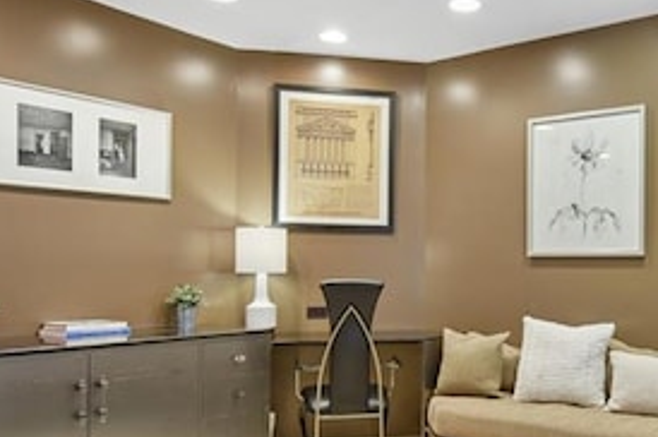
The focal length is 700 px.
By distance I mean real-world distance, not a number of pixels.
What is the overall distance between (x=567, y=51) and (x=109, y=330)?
3.10m

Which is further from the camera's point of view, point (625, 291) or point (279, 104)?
point (279, 104)

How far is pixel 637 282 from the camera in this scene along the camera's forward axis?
391 centimetres

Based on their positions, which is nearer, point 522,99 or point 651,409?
point 651,409

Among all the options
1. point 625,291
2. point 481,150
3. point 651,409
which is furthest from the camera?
point 481,150

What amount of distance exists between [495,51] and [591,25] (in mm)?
722

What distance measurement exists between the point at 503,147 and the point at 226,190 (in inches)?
73.5

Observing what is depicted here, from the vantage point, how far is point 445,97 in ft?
16.4

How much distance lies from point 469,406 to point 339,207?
1.81m

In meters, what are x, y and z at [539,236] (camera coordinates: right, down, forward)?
(1.36, 0.11, 4.37)

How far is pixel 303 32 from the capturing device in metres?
4.72

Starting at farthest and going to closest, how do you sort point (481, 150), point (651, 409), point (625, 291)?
point (481, 150) > point (625, 291) > point (651, 409)

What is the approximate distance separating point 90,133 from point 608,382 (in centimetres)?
321

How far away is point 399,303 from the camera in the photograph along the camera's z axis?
501 centimetres

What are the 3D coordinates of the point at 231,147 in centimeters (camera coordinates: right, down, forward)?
(-60, -46, 503)

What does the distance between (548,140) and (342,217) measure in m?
1.54

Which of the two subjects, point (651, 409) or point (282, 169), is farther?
point (282, 169)

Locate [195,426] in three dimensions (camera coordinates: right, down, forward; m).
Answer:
(-0.68, 1.12, 3.93)

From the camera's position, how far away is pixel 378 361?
4396 millimetres

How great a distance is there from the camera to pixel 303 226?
506 centimetres

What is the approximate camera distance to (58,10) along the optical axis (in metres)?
4.26

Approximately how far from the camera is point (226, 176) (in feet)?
16.3

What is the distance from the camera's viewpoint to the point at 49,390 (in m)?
3.42
